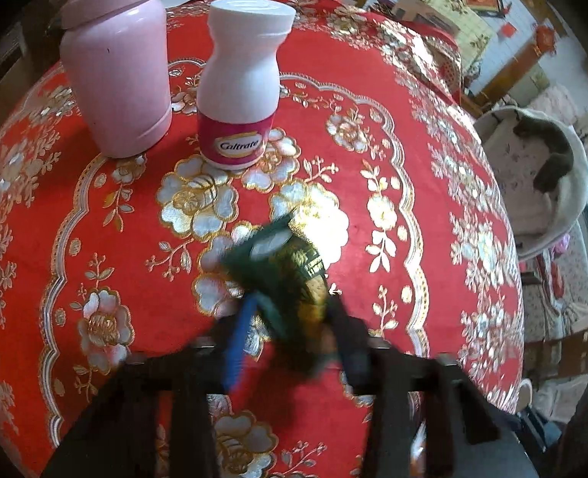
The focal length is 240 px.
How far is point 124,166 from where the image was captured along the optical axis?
0.437 ft

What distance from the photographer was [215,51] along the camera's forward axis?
0.269ft

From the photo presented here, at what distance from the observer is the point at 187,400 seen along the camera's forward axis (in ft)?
0.163

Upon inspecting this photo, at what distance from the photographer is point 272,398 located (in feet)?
0.365

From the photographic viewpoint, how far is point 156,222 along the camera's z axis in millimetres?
128

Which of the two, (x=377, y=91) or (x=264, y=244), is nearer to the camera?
(x=264, y=244)

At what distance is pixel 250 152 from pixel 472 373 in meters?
0.275

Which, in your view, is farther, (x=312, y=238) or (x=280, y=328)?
(x=312, y=238)

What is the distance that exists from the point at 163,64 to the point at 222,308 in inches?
6.14

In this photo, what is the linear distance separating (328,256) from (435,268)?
0.105 m

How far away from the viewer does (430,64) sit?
36.3 cm

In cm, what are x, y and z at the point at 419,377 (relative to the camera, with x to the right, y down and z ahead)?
(4.3, 4.7, 6.1)

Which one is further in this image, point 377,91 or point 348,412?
point 377,91

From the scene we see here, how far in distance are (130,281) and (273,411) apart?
11.2 centimetres

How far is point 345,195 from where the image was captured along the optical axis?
0.175m

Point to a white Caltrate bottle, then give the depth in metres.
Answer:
(242, 85), 0.097 metres

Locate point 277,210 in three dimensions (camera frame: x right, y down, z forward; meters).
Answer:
(-0.011, -0.019, 0.154)

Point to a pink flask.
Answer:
(118,73)

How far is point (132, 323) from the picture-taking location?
4.08 inches

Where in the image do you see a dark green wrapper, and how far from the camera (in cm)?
(290,268), 11.1 cm
